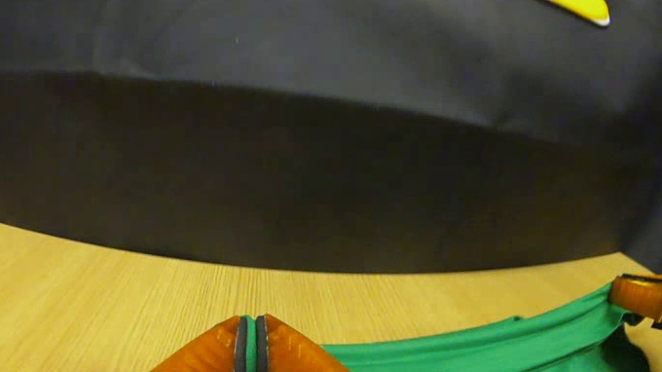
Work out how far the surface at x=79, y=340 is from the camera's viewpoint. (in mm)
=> About 115 mm
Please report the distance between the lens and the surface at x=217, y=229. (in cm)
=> About 18.9 cm
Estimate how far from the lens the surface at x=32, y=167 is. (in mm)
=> About 144 mm
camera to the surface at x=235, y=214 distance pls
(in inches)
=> About 7.3 in
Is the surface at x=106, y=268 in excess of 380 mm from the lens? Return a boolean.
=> False
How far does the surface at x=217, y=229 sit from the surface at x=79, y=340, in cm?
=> About 12.3 cm
